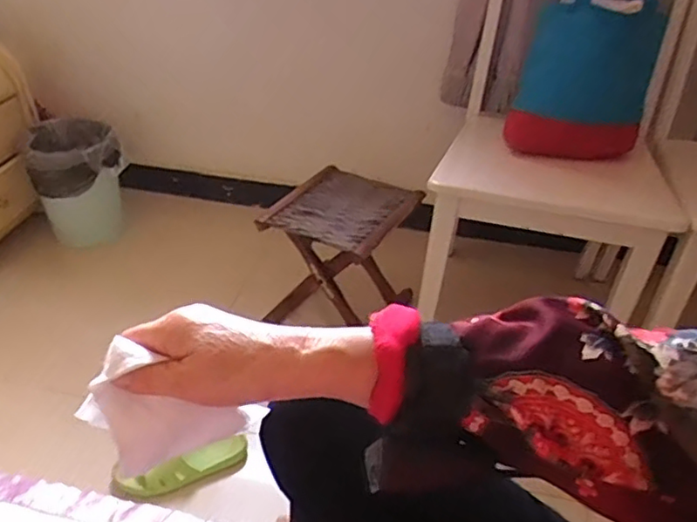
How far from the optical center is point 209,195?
1799 millimetres

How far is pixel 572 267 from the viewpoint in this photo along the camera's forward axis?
1597 mm

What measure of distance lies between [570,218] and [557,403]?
0.821 meters

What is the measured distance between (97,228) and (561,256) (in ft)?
3.933

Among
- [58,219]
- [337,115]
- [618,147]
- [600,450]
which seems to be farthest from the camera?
[337,115]

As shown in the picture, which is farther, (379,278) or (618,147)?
(379,278)

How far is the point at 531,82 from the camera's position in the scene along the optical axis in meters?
1.262

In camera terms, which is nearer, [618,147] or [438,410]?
[438,410]

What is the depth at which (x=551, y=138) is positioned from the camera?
1.242 metres

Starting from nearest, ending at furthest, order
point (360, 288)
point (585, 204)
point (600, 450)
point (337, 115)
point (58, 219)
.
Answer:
point (600, 450) < point (585, 204) < point (360, 288) < point (58, 219) < point (337, 115)

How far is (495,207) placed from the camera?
3.688 feet

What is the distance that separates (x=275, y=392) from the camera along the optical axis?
0.348m

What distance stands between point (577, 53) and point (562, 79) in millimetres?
87

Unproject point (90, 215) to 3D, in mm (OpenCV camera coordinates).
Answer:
(-668, -115, 1561)

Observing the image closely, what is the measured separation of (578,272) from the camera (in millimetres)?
1608

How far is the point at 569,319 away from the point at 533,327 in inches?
0.82

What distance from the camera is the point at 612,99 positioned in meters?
1.244

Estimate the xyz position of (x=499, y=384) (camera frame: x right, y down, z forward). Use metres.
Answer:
(0.082, 0.068, 0.338)

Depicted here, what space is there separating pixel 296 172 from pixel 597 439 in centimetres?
165.2

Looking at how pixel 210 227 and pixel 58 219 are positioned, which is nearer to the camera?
pixel 58 219

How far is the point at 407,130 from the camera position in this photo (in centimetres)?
165.1

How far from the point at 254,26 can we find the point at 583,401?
1536mm

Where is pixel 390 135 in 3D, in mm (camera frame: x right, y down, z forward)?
(109, -333, 1700)
